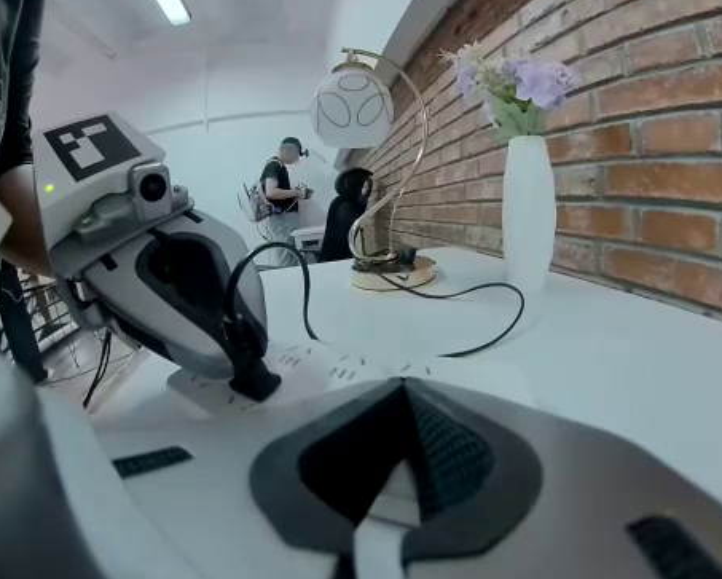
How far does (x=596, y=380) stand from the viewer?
0.395 feet

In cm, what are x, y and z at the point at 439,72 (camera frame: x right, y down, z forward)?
(21.7, -66.7, 53.9)

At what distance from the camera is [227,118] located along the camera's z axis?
227.2 cm

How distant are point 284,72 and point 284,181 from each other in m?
1.488

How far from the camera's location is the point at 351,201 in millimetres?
1208

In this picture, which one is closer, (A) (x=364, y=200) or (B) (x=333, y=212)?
(B) (x=333, y=212)

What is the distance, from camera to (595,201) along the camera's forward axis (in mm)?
239

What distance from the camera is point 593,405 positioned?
104mm

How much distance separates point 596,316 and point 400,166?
996mm

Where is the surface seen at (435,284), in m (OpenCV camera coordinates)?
(0.120, -0.007, 0.374)

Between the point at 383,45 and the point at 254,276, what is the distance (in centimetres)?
92.1

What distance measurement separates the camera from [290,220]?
2.356 metres

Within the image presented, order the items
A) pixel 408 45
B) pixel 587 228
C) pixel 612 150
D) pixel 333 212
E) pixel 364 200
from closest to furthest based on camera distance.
pixel 612 150 → pixel 587 228 → pixel 408 45 → pixel 333 212 → pixel 364 200

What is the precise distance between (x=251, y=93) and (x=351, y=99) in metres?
3.072

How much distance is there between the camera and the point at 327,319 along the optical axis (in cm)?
30.1

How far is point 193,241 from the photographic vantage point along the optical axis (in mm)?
143

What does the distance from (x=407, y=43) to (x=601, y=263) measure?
851 mm

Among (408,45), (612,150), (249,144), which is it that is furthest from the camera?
(249,144)

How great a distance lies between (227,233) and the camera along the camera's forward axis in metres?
0.161

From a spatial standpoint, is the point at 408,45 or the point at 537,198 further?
the point at 408,45

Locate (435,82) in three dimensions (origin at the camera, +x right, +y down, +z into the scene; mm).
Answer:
(216, -656, 572)

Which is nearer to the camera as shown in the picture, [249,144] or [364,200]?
[364,200]

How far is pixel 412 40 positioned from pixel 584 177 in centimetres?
71.2
